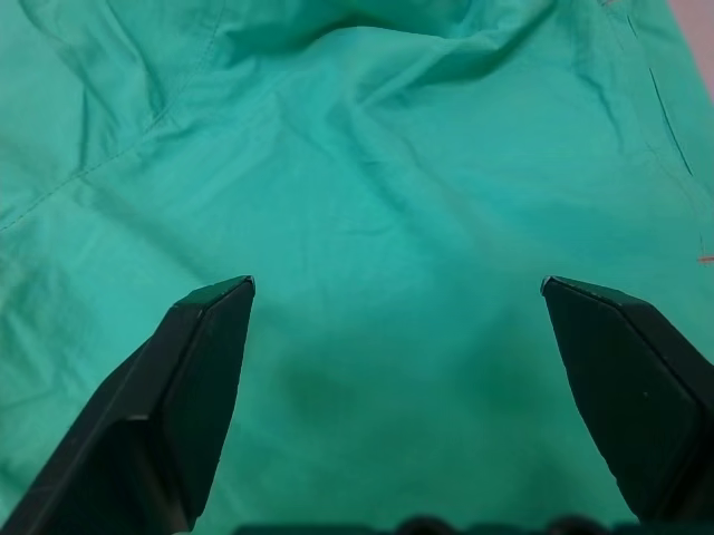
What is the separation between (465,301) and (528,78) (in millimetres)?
112

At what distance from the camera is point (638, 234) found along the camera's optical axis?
14.5 cm

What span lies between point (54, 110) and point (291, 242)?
0.11 m

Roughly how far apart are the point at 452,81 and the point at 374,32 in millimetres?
38

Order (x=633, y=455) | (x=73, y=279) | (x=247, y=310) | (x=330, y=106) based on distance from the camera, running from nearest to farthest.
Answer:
(x=633, y=455) < (x=247, y=310) < (x=73, y=279) < (x=330, y=106)

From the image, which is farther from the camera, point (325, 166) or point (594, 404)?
point (325, 166)

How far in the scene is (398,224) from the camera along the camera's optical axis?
5.89 inches

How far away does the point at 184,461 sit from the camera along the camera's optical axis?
65mm

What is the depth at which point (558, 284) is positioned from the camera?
9.8 centimetres

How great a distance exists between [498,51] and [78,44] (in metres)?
0.18

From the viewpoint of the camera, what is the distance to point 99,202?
0.15 meters

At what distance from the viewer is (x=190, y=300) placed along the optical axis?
8.1 centimetres

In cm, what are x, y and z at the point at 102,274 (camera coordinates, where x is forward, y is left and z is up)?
(13.5, 7.8, -0.2)

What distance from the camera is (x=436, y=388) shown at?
0.394ft

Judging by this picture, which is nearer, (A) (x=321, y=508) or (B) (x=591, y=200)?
(A) (x=321, y=508)

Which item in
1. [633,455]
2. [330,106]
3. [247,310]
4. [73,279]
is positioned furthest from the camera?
[330,106]

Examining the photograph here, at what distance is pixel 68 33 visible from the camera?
188mm

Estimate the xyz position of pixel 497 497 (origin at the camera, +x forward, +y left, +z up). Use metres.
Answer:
(0.103, -0.034, -0.055)

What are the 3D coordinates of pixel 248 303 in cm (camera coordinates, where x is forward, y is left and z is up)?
(10.0, 2.4, -0.8)

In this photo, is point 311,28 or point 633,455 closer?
point 633,455

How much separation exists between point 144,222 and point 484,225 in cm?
11.5

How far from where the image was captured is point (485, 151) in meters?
0.17

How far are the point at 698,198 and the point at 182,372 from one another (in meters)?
0.17
